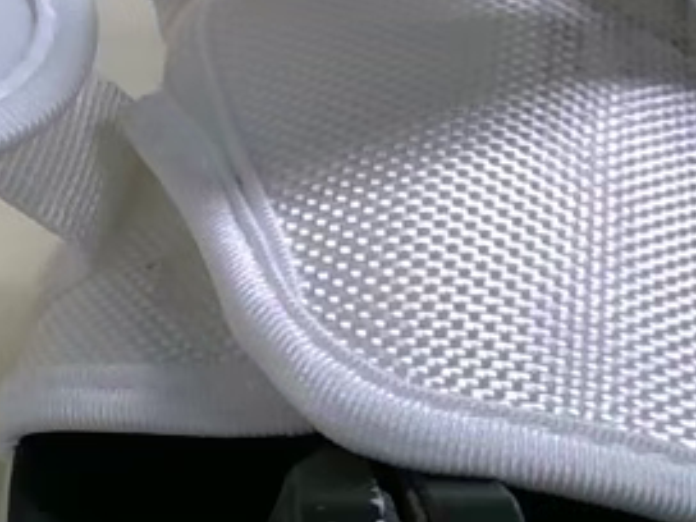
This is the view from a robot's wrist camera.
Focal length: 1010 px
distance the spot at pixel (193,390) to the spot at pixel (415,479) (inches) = 1.1
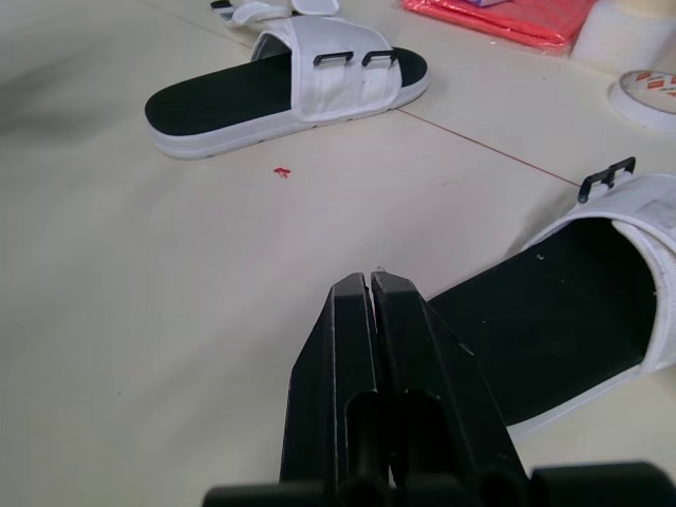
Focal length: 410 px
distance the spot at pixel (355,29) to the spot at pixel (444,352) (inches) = 14.3
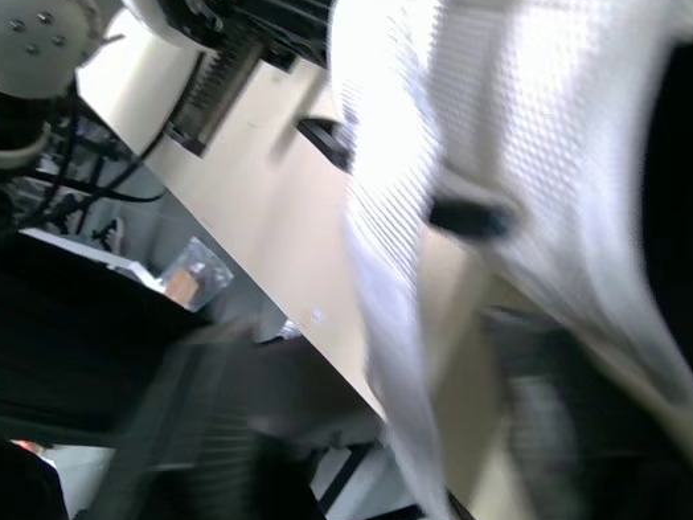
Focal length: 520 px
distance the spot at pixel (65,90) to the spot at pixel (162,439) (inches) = 9.4
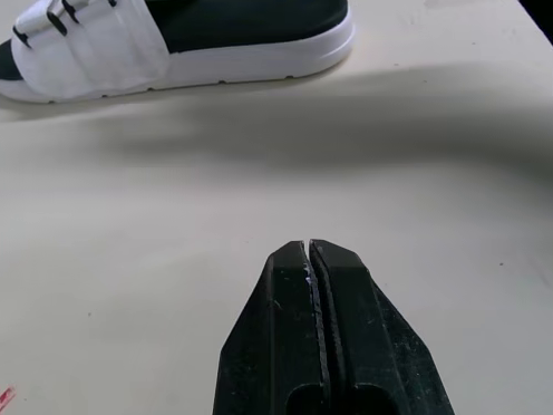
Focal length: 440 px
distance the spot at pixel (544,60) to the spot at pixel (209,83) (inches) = 7.5
